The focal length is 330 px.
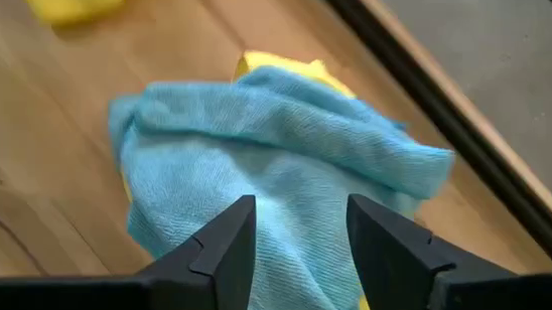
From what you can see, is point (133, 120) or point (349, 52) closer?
point (133, 120)

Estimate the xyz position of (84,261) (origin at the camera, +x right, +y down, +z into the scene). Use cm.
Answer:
(-15.6, 8.6, 26.3)

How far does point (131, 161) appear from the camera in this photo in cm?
22.3

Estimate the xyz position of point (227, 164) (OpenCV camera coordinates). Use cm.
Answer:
(-3.2, 0.6, 21.5)

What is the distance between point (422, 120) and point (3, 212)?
1.219ft

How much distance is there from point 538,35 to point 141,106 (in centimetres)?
167.6

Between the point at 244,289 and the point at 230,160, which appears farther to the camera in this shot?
the point at 230,160

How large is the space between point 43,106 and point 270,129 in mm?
208

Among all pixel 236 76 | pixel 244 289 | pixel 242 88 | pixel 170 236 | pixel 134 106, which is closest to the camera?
pixel 244 289

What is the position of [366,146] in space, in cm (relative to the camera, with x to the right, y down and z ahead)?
(5.8, -0.6, 20.9)

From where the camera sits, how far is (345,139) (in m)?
0.208

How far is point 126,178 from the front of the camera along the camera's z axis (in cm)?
22.3

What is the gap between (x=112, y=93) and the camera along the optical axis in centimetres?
28.4

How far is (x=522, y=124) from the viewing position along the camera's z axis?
4.148ft

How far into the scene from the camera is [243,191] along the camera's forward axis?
20.8cm

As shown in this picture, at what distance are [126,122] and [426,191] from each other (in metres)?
0.226

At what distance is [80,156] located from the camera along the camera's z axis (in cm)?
27.4

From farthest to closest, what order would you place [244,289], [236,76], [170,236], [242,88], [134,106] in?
[236,76] → [134,106] → [242,88] → [170,236] → [244,289]

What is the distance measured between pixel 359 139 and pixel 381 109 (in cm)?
11.1

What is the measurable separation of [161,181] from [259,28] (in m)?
0.175

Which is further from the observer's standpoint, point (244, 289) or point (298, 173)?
point (298, 173)

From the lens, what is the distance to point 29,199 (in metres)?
0.265

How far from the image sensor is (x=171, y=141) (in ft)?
0.735
